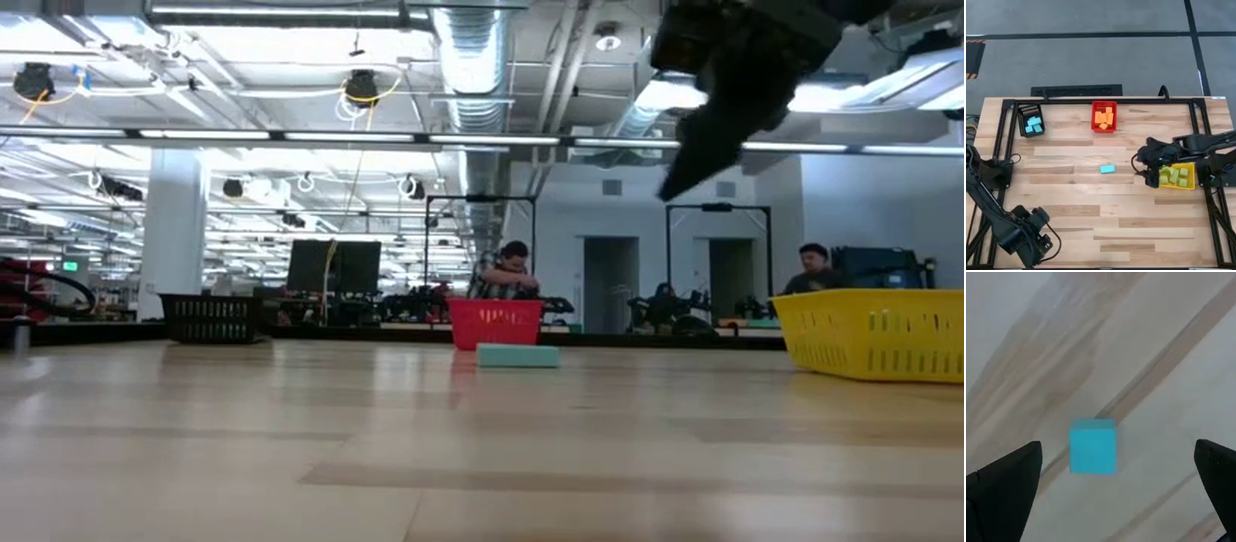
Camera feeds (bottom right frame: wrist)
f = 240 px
The approach-axis offset between the TCP and the light blue cube located at (1093,446) is 4.0cm.
The lateral shift required before the jaws line up with the light blue cube located at (1093,446) is 1.2cm left.
